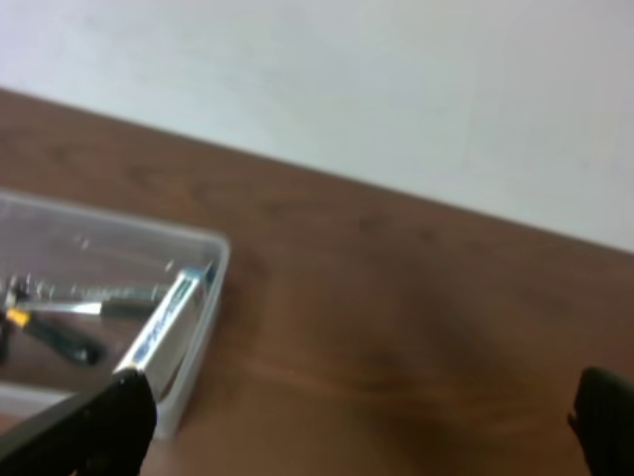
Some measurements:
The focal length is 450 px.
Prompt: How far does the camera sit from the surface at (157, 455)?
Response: 0.417 m from the camera.

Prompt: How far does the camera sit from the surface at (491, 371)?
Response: 0.509 m from the camera.

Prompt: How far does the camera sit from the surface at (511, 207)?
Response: 0.675 m from the camera.

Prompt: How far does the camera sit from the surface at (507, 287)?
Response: 0.594 m from the camera.

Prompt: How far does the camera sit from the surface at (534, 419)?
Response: 0.475 m from the camera.

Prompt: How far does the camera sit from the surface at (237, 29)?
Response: 0.571 m from the camera.

